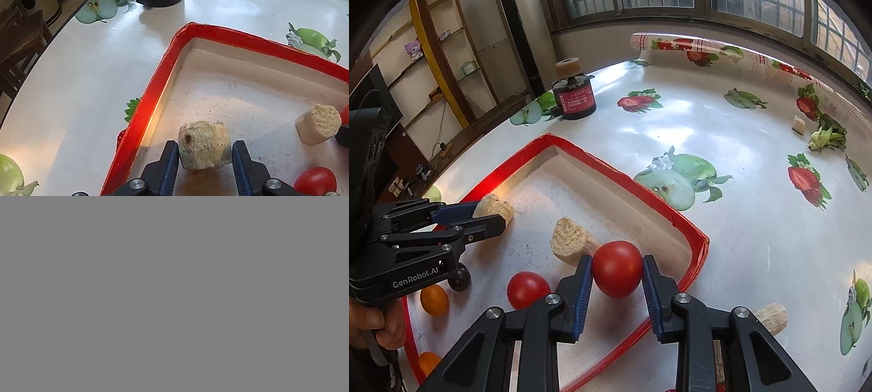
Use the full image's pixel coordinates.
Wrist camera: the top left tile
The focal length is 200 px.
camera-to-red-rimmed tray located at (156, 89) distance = 142mm.
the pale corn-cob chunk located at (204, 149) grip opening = 31mm.
